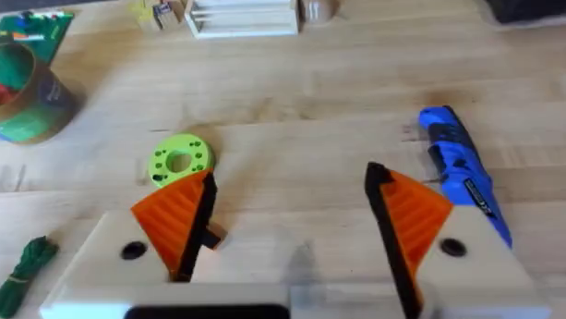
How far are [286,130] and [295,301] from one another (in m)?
0.232

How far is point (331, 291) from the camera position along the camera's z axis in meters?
0.400

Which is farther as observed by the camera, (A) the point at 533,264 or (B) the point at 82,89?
(B) the point at 82,89

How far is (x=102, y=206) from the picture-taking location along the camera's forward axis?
485mm

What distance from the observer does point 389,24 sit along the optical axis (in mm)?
562

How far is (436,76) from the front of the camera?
50.7 cm

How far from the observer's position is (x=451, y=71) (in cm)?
50.7

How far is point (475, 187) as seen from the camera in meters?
0.383

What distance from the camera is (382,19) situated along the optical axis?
1.865 ft

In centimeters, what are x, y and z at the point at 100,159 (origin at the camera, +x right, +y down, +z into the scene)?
(-28.1, 0.0, 52.0)

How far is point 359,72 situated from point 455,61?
0.478 ft

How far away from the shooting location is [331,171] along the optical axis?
1.519 ft

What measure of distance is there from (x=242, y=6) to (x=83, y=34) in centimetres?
33.1

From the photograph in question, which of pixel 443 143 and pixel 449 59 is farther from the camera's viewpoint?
pixel 449 59

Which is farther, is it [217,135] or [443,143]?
[217,135]

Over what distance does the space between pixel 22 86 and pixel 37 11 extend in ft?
0.992

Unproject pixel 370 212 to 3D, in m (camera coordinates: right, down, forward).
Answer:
(0.112, 0.067, 0.433)

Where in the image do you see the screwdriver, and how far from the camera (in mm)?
(460,168), 399 mm
